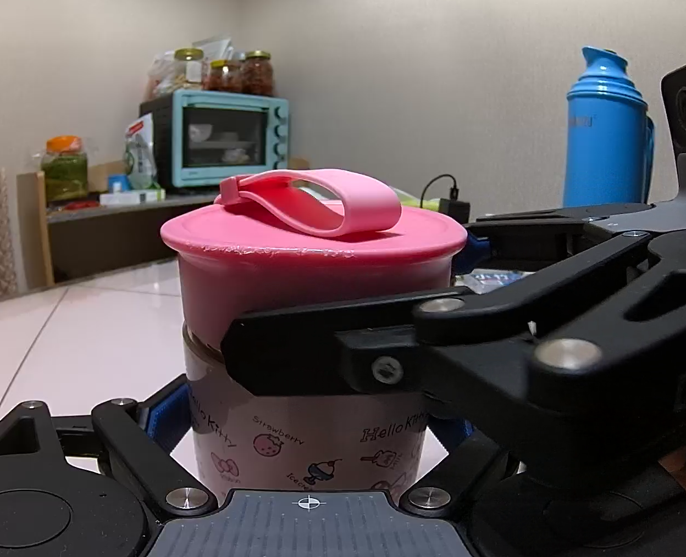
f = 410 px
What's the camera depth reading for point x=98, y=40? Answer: Approx. 995mm.
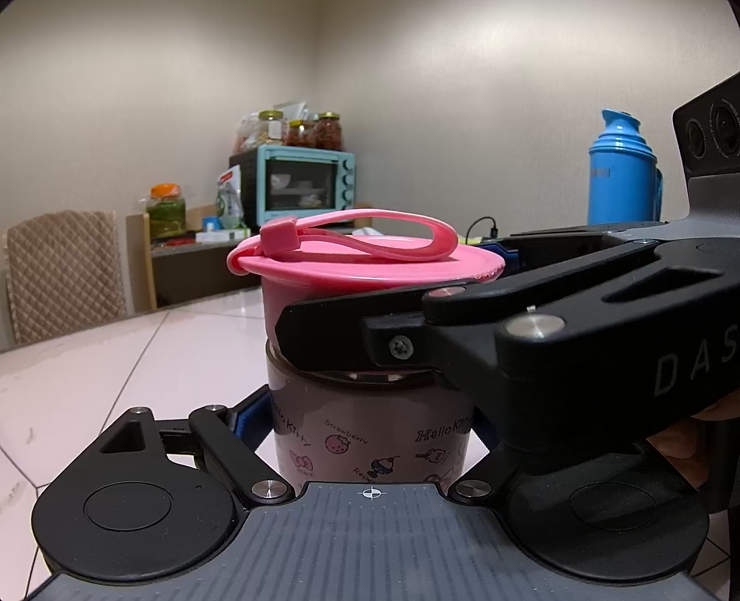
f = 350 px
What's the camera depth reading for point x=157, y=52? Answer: Approx. 865mm.
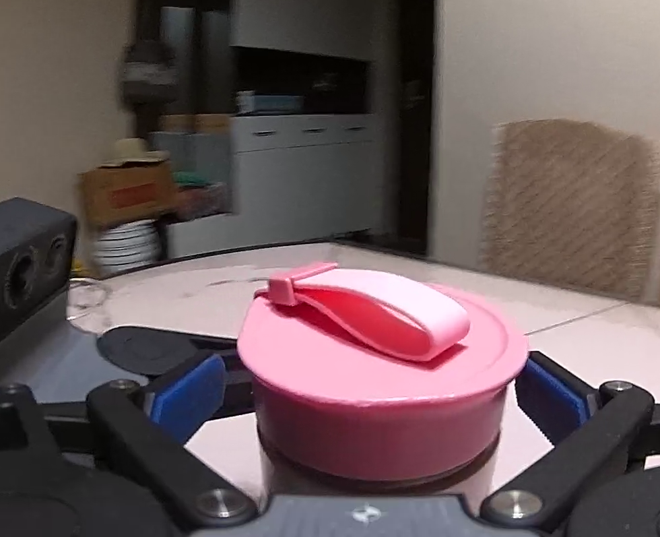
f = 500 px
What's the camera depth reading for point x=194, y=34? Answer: Approx. 2393mm.
